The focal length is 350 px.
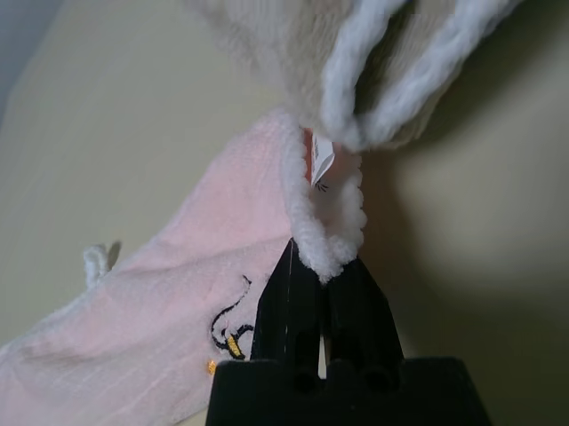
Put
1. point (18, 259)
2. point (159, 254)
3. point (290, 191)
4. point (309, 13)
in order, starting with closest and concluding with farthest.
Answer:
point (309, 13) < point (290, 191) < point (159, 254) < point (18, 259)

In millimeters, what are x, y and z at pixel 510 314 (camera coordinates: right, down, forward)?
(66, 29, 99)

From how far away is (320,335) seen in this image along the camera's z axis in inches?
3.23

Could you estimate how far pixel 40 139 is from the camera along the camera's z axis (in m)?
0.63

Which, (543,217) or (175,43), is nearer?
(543,217)

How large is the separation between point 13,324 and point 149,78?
32.4 centimetres

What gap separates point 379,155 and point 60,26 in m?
1.00

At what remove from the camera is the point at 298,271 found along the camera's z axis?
0.320 ft

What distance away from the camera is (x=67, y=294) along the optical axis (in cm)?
32.2

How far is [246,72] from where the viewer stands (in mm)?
235

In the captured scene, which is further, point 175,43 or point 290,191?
point 175,43

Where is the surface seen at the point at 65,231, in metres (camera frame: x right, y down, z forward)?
(-0.235, 0.019, 0.380)

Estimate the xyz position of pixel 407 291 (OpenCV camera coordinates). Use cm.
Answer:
(4.4, 2.7, 12.0)

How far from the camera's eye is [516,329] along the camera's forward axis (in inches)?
3.84

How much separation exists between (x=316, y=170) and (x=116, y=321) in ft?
0.56

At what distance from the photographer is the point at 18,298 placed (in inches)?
16.65

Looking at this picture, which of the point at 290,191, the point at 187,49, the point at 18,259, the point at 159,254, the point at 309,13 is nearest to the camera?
the point at 309,13

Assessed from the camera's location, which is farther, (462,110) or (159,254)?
(159,254)

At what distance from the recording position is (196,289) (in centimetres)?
17.5

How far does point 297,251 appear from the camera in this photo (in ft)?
0.35

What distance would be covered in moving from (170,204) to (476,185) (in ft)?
0.64

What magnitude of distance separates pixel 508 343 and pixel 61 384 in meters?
0.26

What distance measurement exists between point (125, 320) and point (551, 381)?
202mm
